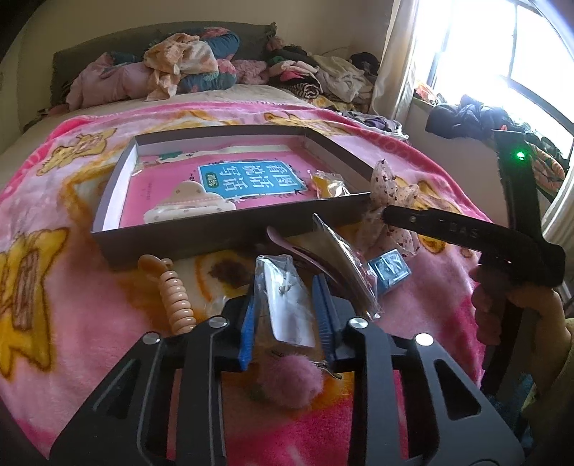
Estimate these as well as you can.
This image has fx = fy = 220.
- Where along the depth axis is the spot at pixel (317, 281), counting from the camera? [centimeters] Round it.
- approx. 11 cm
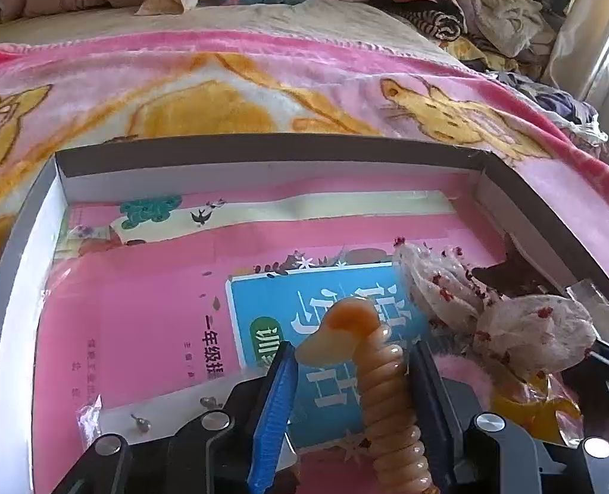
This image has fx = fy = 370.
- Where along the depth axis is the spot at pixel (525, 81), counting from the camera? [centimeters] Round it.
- approx. 124 cm
